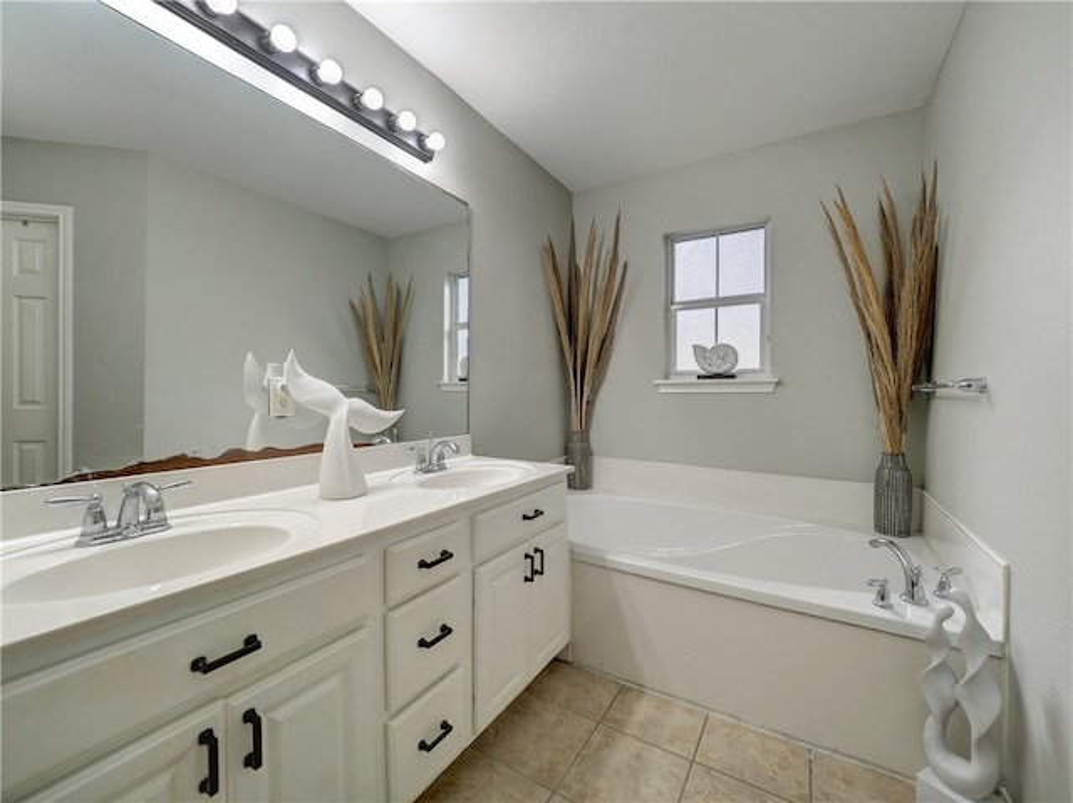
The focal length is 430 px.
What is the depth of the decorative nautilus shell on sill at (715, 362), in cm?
243.8
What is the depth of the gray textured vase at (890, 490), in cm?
190.4
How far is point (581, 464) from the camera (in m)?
2.719
